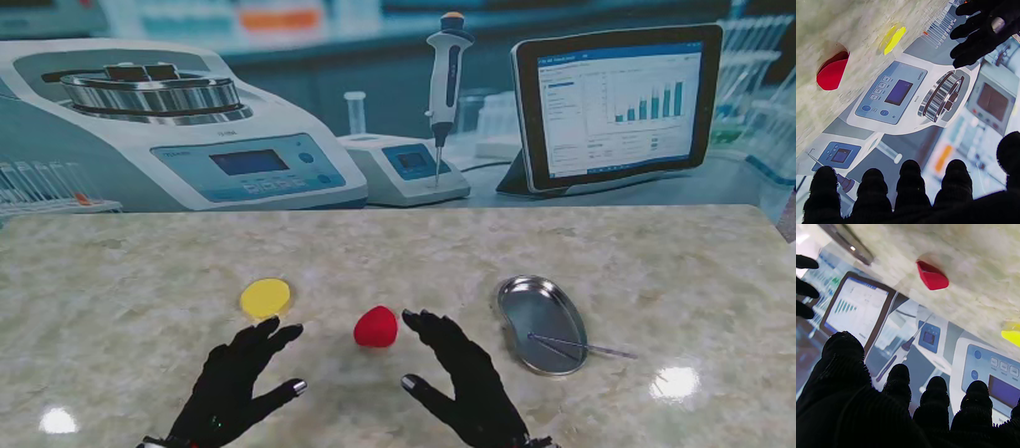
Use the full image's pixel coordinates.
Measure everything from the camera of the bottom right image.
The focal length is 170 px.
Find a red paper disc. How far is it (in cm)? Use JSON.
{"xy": [932, 277], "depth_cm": 30.1}
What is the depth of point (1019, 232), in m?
0.135
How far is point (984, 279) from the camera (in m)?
0.227
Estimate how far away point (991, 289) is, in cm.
23.9
